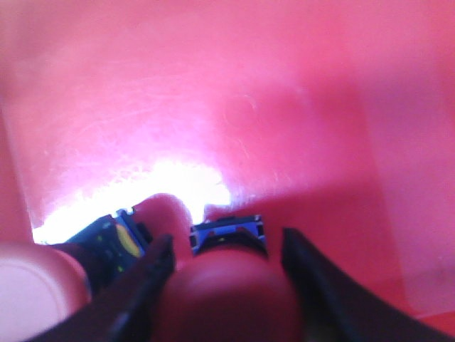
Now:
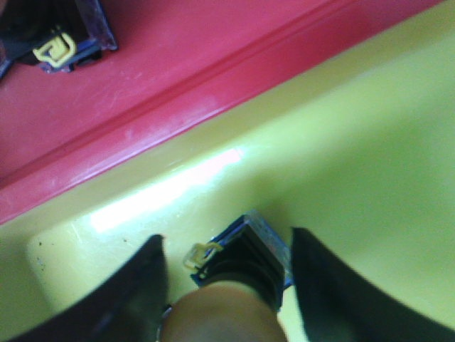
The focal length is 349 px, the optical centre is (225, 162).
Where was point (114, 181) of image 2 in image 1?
out of view
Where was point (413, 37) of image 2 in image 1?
out of view
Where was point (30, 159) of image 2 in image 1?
out of view
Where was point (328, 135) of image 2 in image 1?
out of view
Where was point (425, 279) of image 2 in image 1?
out of view
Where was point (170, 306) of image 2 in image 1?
on the gripper
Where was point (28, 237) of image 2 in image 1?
out of view
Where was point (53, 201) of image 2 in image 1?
out of view
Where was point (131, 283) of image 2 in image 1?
on the gripper
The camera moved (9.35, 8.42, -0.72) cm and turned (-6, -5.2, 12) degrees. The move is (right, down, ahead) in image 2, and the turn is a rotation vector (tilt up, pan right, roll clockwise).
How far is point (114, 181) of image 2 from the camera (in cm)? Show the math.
In image 1: out of view, so can't triangulate
Depth by eye ≈ 15.6 cm
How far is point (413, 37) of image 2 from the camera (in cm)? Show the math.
In image 1: out of view, so can't triangulate
Depth by eye ≈ 14.6 cm
